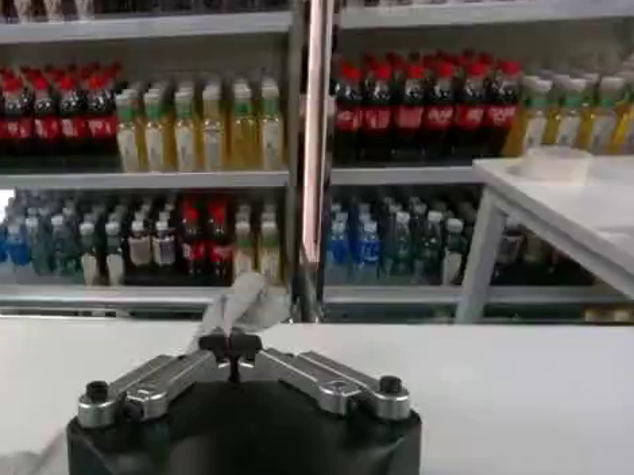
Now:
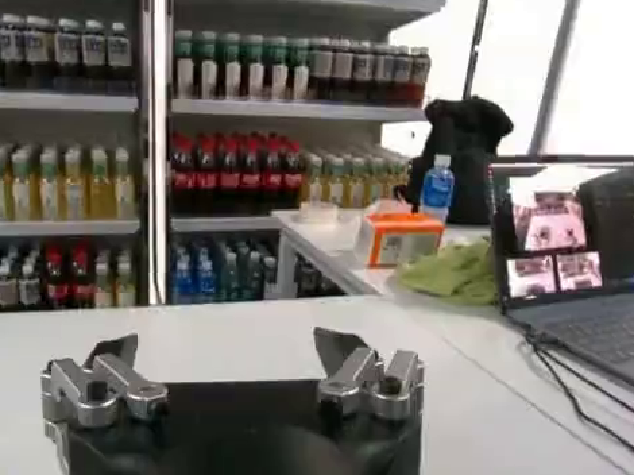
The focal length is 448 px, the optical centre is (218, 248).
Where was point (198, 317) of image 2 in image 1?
[410, 353]
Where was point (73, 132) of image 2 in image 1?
[214, 63]
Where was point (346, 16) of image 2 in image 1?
out of view
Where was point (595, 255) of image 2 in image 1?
out of view
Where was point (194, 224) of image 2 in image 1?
[359, 176]
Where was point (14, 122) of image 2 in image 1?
[148, 55]
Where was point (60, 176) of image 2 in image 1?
[196, 118]
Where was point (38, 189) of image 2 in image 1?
[172, 135]
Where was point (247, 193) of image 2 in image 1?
[433, 135]
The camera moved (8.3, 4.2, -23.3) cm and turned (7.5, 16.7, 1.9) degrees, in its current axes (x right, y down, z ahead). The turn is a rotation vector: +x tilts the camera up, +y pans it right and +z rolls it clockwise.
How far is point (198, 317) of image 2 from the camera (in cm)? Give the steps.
In image 1: (410, 353)
Lens distortion: small
Without the rotation = (410, 353) rotated by (-7.5, -16.7, -1.9) degrees = (277, 402)
Disparity in y = 402 - 317 = 85 px
Pixels from centre = 402 - 248 = 154 px
Depth = (focal length * move down - pixels from centre * move ahead) / disparity = (448 * 4.2 - 154 * (-23.3)) / 85 = (1881.6 - (-3588.2)) / 85 = 5469.8 / 85 = 64.4 cm
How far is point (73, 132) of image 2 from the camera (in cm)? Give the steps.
In image 1: (214, 63)
Lens distortion: small
Without the rotation = (214, 63) rotated by (-7.5, -16.7, -1.9) degrees = (77, 124)
Disparity in y = 124 - 132 = -8 px, too small to triangulate
Depth: about 157.9 cm
